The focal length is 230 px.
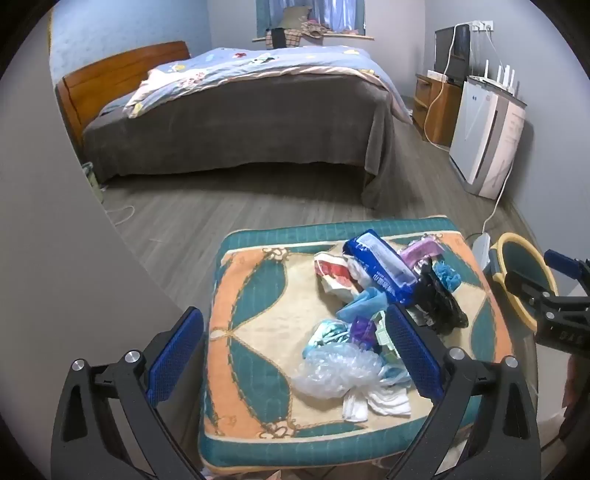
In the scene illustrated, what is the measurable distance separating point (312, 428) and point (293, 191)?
851mm

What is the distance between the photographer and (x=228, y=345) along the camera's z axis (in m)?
0.303

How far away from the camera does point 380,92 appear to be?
1.966 ft

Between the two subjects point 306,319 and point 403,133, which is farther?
point 403,133

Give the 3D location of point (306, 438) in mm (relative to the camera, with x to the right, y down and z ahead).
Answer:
(15, 246, 208)

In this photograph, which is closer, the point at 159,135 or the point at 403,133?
the point at 159,135

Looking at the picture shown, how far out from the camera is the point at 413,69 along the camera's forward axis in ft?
6.716

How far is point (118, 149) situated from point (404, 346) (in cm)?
158.1

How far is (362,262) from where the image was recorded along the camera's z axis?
330mm

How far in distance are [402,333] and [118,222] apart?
1271 millimetres

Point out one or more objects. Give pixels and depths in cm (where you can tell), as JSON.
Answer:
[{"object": "yellow-rimmed teal bin", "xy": [524, 273]}, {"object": "crumpled clear plastic bag", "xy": [332, 371]}, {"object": "black plastic bag", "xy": [440, 302], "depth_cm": 22.5}, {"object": "blue wipes pack", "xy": [383, 264], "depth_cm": 33.1}, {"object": "purple packet", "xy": [420, 252], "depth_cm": 38.0}]

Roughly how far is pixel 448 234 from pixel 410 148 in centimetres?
111.0

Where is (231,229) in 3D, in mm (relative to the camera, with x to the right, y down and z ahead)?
(-232, -51, 806)

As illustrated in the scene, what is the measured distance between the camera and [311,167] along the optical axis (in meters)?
1.069

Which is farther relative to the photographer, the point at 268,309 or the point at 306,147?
the point at 306,147

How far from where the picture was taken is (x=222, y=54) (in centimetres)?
151.7

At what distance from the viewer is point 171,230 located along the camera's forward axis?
0.827 metres

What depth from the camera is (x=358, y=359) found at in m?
0.246
